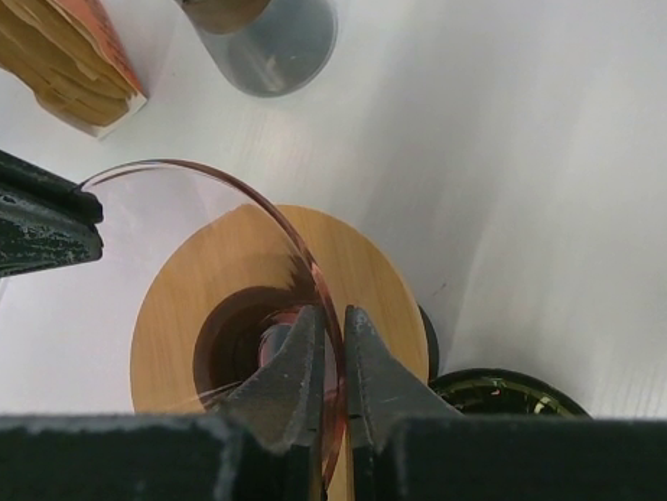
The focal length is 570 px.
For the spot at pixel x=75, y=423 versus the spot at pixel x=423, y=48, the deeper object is the spot at pixel x=423, y=48.
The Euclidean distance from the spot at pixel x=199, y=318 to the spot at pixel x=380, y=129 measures 18.9 cm.
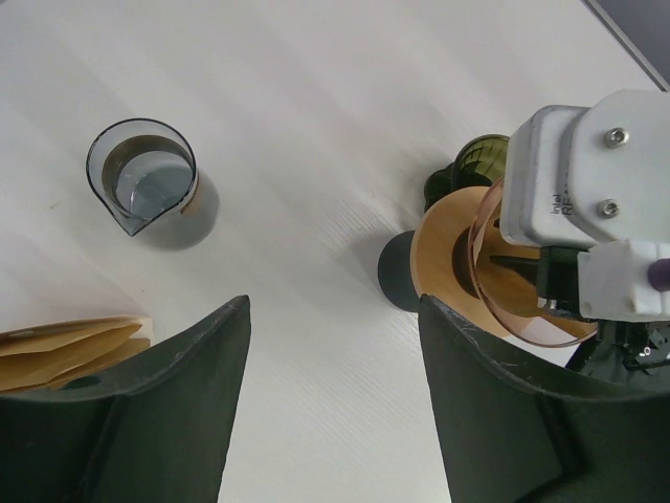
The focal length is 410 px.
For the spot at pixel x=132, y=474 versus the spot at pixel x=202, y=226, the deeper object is the spot at pixel x=202, y=226.
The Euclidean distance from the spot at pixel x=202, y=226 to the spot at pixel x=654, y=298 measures 37.8 cm.
